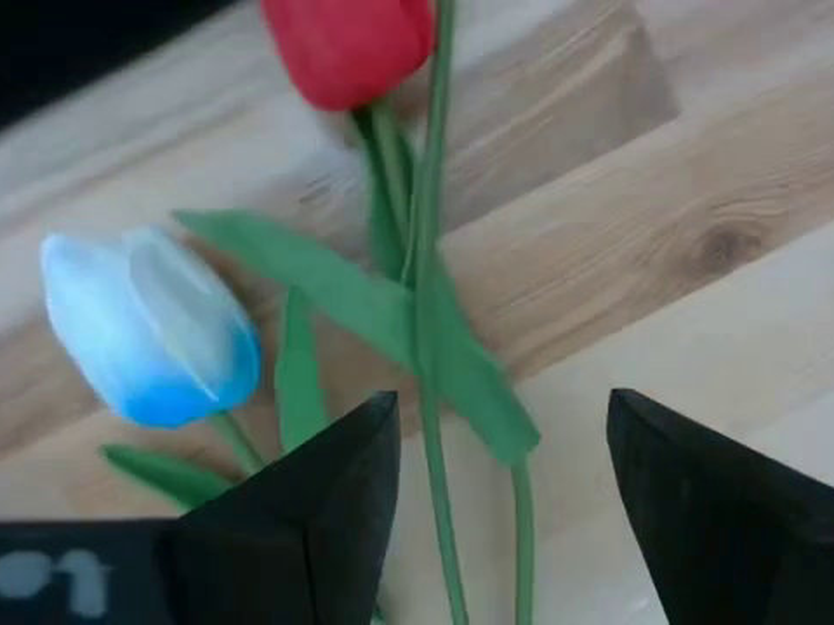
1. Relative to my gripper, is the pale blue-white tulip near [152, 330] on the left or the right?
Left
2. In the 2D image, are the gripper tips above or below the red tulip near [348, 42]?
Below
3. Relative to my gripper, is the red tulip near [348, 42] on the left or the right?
Left
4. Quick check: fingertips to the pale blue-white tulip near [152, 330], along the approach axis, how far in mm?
Around 10 millimetres
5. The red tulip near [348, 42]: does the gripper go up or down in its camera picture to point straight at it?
Up
